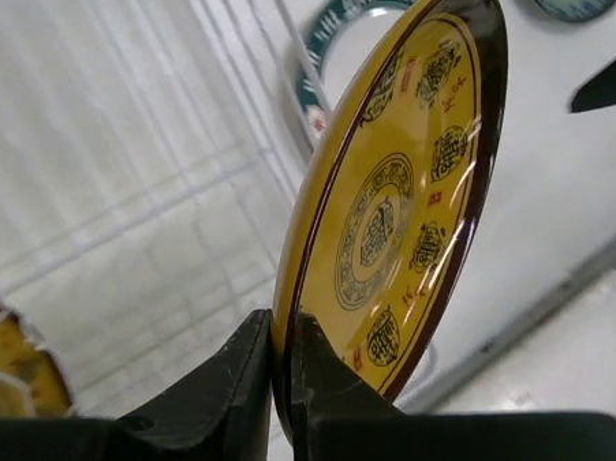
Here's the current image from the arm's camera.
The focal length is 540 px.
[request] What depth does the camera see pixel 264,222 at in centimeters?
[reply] 44.3 cm
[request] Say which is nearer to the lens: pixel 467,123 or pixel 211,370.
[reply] Pixel 211,370
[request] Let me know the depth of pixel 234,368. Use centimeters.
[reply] 9.8 cm
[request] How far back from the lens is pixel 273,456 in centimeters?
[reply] 4.1 cm
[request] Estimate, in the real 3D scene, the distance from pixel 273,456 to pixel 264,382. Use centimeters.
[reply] 7.3 cm
